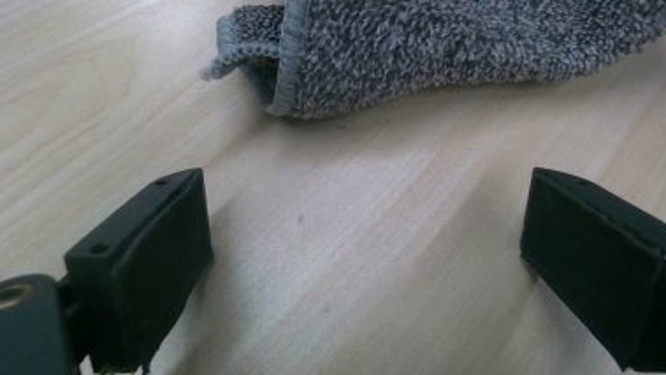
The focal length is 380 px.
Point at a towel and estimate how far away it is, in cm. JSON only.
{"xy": [484, 13], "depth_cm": 10.3}
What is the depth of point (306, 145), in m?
0.12
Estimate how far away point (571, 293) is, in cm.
7.5
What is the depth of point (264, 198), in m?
0.11
